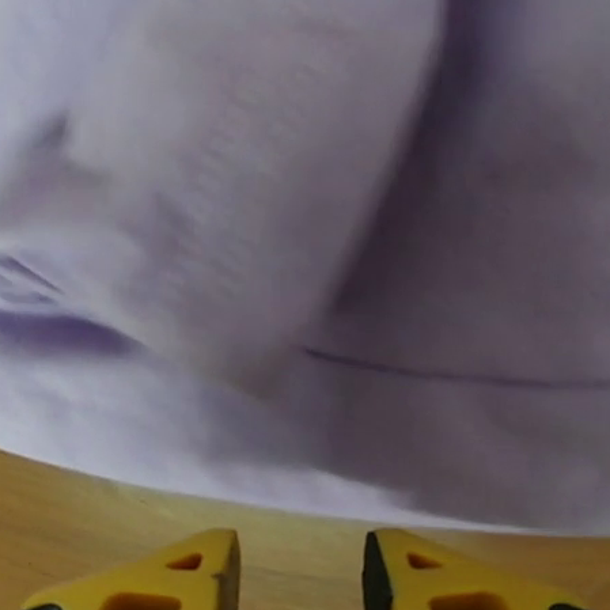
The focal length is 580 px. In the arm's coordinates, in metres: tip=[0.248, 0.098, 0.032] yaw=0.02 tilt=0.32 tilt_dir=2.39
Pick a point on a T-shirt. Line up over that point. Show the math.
T-shirt: pixel (333, 75)
Where the gripper would land: (349, 470)
Offset right in the image ≈ -0.002 m
Offset up in the image ≈ 0.075 m
Image right, in the arm's axes = (cos(yaw), sin(yaw)) = (cos(0.02), sin(0.02)) = (1.000, 0.020)
Image up, in the arm's axes = (-sin(yaw), cos(yaw)) = (-0.020, 1.000)
Move = offset right · image right + offset up · image up = -0.002 · (1.000, 0.020) + 0.075 · (-0.020, 1.000) = (-0.004, 0.075) m
Target = tip + move = (0.248, 0.098) + (-0.004, 0.075) = (0.244, 0.173) m
Length of the move = √((-0.004)² + 0.075²) = 0.075 m
Already lined up (within 0.02 m)? 0.075 ≥ 0.02, so no
